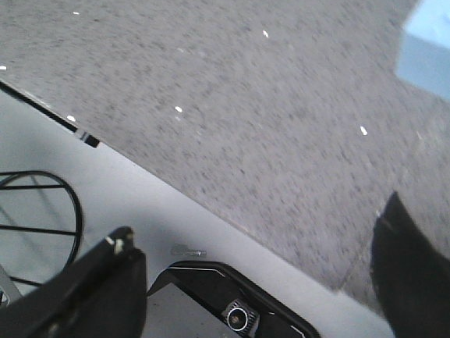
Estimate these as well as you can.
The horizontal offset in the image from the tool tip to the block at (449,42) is 12 cm right.
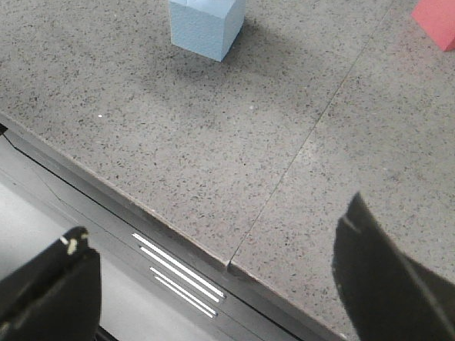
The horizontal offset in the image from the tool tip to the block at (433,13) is 24 cm right.
